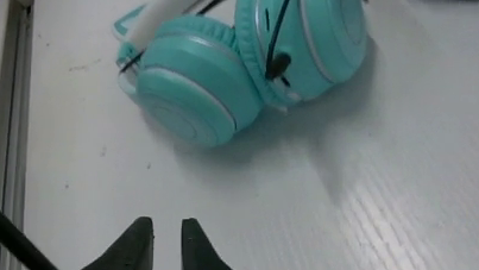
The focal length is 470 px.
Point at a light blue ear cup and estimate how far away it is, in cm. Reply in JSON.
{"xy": [195, 88], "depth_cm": 25.4}
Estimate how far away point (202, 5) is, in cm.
40.0
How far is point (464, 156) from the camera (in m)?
0.22
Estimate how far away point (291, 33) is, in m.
0.23
